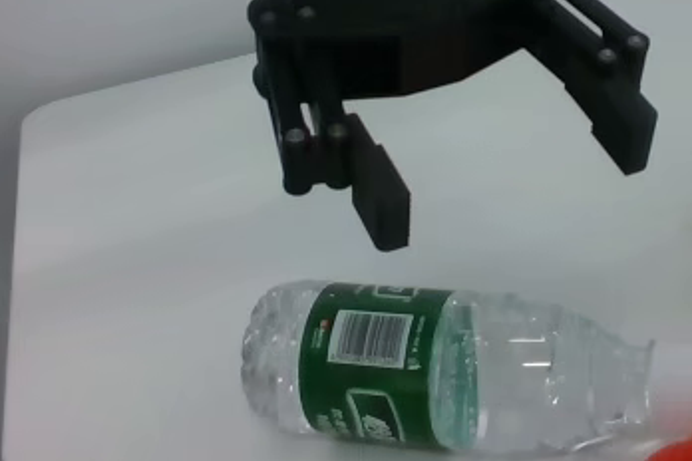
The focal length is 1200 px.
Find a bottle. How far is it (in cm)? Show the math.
Pixel: (506, 376)
Edge pixels: (468, 451), (479, 292)
Apparent size = √((479 − 468)² + (451 − 292)²) = 159 px
True size ≈ 5.9 cm
Distance from the camera = focal length × true size ÷ apparent size = 1200 × 5.9 ÷ 159 = 44.5 cm
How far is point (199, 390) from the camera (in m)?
0.53
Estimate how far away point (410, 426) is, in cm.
45.4
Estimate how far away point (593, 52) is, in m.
0.34
